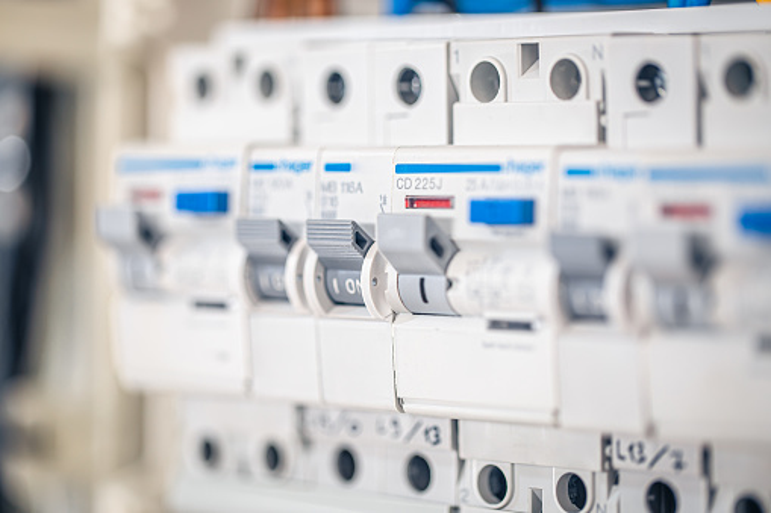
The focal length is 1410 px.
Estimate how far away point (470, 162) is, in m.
0.311
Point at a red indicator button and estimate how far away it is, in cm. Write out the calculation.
Location: (429, 202)
Edges: (405, 202), (453, 202)
Size in pixels = 453 − 405 = 48 px
True size ≈ 1.1 cm
Distance from the camera = focal length × true size ÷ size in pixels = 1410 × 1.1 ÷ 48 = 32.3 cm
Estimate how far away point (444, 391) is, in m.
0.314
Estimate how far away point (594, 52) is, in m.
0.308
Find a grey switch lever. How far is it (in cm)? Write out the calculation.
Location: (418, 261)
Edges: (399, 214), (440, 314)
Size in pixels = √((440 − 399)² + (314 − 214)²) = 108 px
True size ≈ 2.4 cm
Distance from the camera = focal length × true size ÷ size in pixels = 1410 × 2.4 ÷ 108 = 31.3 cm
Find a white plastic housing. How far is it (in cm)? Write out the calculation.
Location: (529, 91)
Edges: (459, 94), (602, 88)
Size in pixels = √((602 − 459)² + (94 − 88)²) = 143 px
True size ≈ 3.2 cm
Distance from the camera = focal length × true size ÷ size in pixels = 1410 × 3.2 ÷ 143 = 31.6 cm
